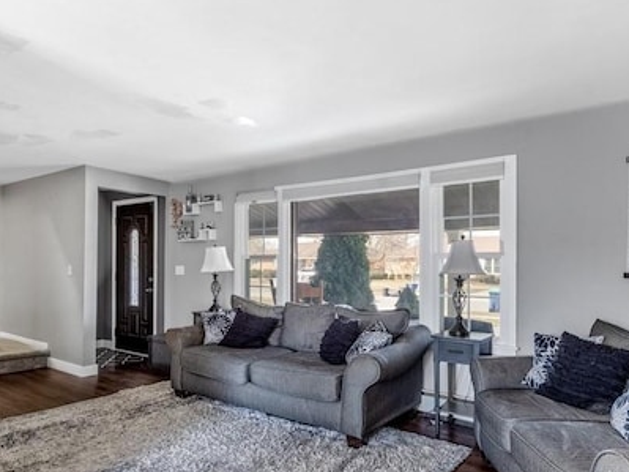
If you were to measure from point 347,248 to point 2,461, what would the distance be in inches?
121

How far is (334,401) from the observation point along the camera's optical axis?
3.00 m

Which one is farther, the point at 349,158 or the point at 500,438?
the point at 349,158

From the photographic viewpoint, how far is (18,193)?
240 inches

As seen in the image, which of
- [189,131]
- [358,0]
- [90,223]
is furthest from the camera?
[90,223]

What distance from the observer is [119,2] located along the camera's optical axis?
188 cm

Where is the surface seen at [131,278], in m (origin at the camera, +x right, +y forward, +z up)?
(-2.62, 6.42, -0.63)

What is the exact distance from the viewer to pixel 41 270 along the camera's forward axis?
219 inches

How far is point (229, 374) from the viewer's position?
3.55 m

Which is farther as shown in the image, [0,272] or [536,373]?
[0,272]

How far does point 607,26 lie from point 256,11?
156 centimetres

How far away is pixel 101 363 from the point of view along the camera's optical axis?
17.9ft

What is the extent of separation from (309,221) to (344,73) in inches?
88.8

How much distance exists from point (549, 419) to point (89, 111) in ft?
11.4

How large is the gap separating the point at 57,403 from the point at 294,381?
2.28 m

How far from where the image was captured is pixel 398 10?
192cm

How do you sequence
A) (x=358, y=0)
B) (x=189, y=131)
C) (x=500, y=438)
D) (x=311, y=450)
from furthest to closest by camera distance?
1. (x=189, y=131)
2. (x=311, y=450)
3. (x=500, y=438)
4. (x=358, y=0)

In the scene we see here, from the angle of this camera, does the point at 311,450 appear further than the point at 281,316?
No

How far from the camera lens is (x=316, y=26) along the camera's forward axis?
204 centimetres

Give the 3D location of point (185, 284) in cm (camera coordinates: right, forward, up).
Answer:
(-163, 564, -64)

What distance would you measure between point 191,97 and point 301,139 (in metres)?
1.18

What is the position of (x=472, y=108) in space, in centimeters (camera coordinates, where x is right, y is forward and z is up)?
(109, 309, 87)

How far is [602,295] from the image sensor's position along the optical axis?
2.96 metres
